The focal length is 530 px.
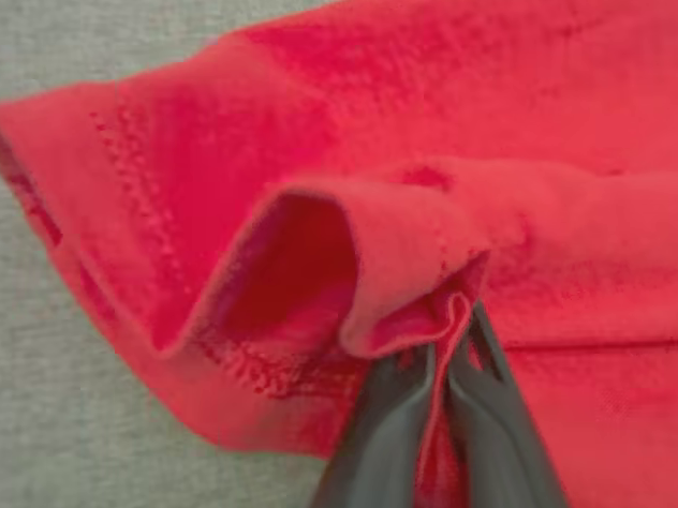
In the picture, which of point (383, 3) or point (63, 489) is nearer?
point (63, 489)

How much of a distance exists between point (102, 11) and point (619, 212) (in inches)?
6.06

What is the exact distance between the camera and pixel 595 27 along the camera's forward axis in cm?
15.7

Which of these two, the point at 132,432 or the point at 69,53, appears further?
the point at 69,53

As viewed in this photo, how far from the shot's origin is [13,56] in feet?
0.494

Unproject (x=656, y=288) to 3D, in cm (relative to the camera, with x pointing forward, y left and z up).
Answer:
(12.4, -8.2, -0.9)

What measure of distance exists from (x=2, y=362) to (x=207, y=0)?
11.7 centimetres

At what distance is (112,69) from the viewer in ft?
0.497

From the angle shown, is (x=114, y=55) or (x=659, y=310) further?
(x=114, y=55)

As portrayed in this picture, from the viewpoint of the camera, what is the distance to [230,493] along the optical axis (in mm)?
104

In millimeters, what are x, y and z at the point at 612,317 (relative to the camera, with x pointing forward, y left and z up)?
(120, -67, -16)

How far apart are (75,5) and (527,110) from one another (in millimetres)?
133

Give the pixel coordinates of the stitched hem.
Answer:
[156,220]

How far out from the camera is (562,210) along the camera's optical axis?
120mm

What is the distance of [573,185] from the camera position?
12.5 cm

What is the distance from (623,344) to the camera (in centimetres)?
12.1

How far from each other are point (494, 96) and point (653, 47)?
7.0 cm

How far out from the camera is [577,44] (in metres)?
0.156
